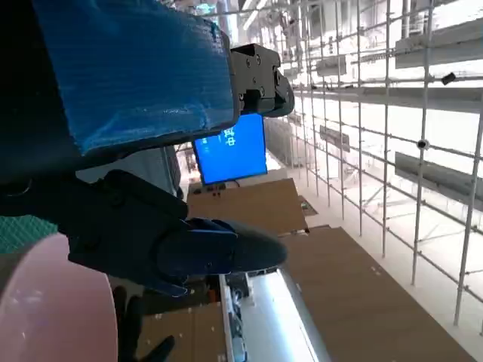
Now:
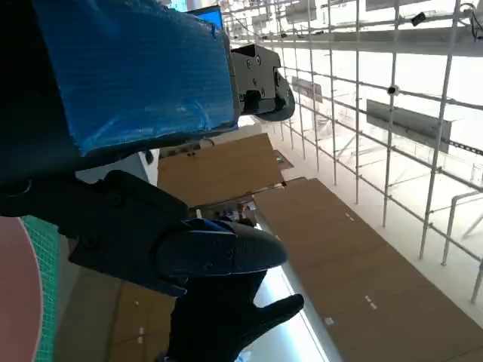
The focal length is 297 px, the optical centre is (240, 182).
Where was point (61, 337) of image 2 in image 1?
out of view
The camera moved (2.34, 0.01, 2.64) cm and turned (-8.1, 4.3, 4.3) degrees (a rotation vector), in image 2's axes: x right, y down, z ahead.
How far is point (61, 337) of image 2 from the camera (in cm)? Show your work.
Match in image 1: out of view, so can't triangulate
Depth ≈ 165.0 cm
